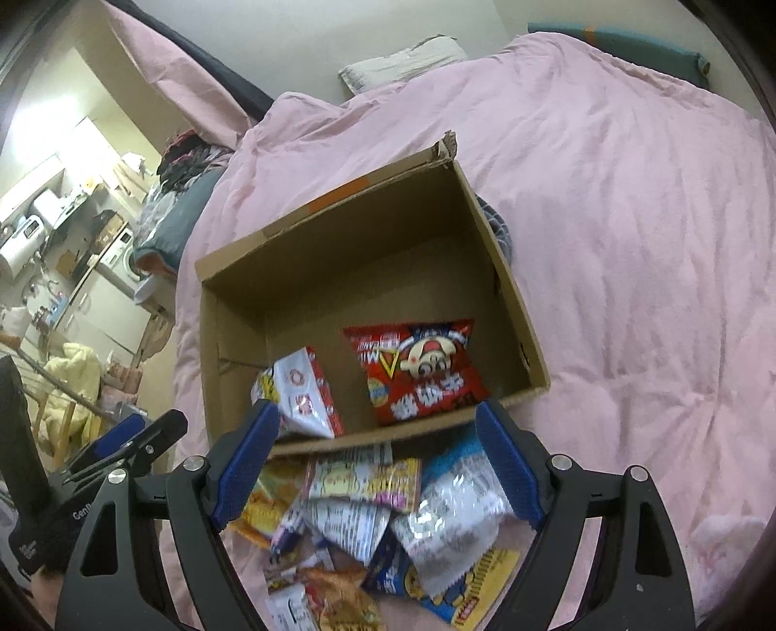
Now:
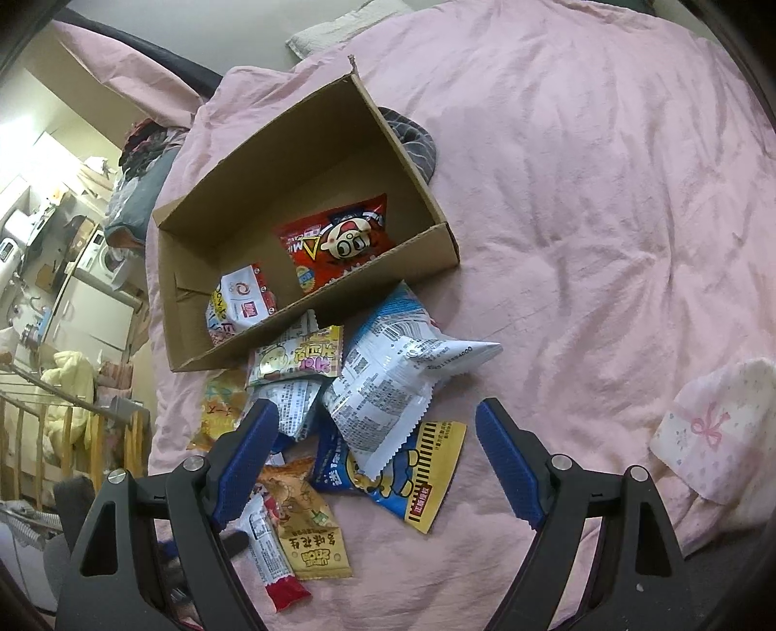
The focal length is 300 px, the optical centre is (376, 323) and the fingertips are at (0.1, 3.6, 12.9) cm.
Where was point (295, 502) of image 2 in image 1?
[347, 603]
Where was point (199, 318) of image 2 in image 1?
[241, 391]
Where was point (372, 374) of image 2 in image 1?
[455, 524]
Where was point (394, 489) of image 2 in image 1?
[446, 599]
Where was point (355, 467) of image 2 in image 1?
[412, 580]
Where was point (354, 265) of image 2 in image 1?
[431, 388]
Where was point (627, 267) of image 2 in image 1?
[680, 414]
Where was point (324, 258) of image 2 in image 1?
[402, 377]
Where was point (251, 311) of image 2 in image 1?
[307, 407]
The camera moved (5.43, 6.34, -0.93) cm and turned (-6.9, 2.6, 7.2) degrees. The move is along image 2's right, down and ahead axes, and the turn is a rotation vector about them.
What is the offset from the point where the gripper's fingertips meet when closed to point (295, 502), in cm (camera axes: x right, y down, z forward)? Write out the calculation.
Match in image 1: (347, 603)
Lens distortion: too large to triangulate
Depth by eye ≈ 18.1 cm
Right of the camera ≈ -5.7 cm
Down from the camera ≈ 12.8 cm
From the fingertips = (right, down, depth) - fingertips = (-5.7, 12.8, 18.1) - (0.1, 3.6, 12.9) = (-5.8, 9.2, 5.2) cm
Would closing now pinch that exact spot? no
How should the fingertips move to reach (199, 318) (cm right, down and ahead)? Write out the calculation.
Match in image 1: (241, 391)
Lens distortion: too large to triangulate
Depth by eye ≈ 30.0 cm
Right of the camera ≈ -20.2 cm
Down from the camera ≈ -0.5 cm
From the fingertips = (right, down, depth) - fingertips = (-20.2, -0.5, 30.0) - (0.1, 3.6, 12.9) = (-20.3, -4.1, 17.1) cm
Would closing now pinch that exact spot? no
